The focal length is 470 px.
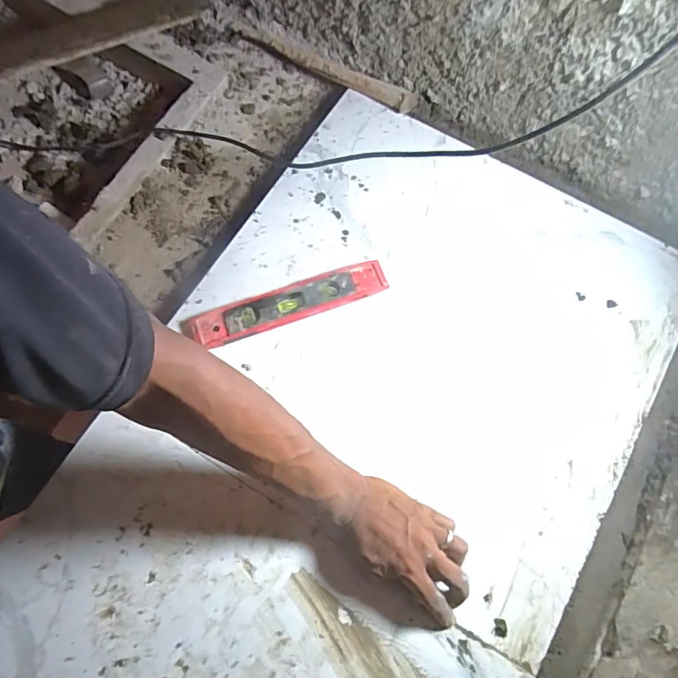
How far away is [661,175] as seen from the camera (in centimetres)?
56.7

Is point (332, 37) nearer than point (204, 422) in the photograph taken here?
No

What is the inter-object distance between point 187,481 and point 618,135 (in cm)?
59.9

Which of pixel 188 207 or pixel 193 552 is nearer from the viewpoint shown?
pixel 193 552

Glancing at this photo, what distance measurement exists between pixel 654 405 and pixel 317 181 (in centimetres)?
46.2

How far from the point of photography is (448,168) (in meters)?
0.609

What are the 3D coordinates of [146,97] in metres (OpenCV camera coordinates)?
(-0.286, -0.356, 0.699)

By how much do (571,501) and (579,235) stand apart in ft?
1.031

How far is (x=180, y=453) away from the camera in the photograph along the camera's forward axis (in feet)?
1.565

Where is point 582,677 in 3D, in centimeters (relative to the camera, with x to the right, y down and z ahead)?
(22.0, 30.8, 43.0)

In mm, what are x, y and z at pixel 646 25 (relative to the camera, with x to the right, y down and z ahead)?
(279, -285, 463)

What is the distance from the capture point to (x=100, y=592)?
0.432 metres

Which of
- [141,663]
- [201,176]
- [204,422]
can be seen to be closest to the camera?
[204,422]

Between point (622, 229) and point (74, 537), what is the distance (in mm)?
706

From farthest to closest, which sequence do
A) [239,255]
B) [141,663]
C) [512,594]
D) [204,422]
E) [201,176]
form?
[201,176] → [239,255] → [512,594] → [141,663] → [204,422]

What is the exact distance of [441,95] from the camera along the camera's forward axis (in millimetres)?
629

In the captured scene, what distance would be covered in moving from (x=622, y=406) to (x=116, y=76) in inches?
32.23

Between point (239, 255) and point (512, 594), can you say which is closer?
point (512, 594)

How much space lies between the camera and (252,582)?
445 mm

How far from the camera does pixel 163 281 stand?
57.0 cm

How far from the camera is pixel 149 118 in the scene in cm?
68.8

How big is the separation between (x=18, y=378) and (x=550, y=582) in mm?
488

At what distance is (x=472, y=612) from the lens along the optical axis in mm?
451
